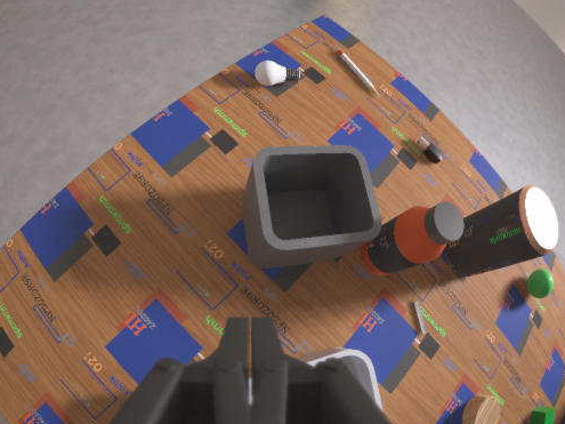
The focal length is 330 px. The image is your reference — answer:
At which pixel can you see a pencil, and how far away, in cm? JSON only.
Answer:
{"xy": [356, 71], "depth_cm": 38.9}

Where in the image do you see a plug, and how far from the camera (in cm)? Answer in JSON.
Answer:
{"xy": [429, 150], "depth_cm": 36.3}

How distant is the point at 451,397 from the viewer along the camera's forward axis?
28.5cm

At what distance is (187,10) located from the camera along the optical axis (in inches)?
54.23

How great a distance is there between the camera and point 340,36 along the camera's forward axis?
0.418 m

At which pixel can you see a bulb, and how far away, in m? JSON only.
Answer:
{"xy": [275, 73], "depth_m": 0.334}

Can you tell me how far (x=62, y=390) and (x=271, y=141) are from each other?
318mm

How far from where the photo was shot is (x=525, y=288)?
35.4 centimetres

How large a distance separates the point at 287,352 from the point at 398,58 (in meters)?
1.741

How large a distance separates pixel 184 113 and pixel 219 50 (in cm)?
118.6

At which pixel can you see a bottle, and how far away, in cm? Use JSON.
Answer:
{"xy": [412, 238], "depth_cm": 23.6}

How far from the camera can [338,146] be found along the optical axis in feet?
0.825

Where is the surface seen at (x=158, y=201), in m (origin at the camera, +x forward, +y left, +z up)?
(0.286, 0.115, 0.010)

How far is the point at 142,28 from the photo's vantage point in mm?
1286

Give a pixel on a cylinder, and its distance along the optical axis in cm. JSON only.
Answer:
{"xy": [481, 414], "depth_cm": 26.3}

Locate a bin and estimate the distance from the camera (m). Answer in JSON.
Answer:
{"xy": [308, 205], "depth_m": 0.314}

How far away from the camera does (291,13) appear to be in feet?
4.969

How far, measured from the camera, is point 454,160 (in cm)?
38.7

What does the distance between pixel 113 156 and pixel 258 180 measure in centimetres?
16.6

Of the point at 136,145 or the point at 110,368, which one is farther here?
the point at 136,145

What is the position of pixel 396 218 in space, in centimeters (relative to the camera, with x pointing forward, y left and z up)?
(26.2, -9.6, -0.5)
